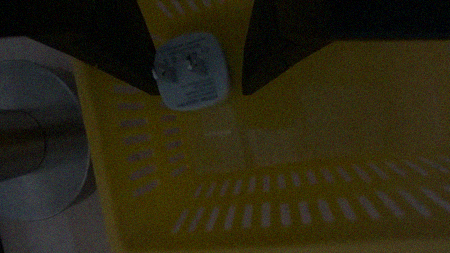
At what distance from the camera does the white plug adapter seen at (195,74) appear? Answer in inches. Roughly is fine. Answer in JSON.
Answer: {"answer_in": 3}
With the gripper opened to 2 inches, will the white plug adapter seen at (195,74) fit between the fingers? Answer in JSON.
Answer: {"answer": true}
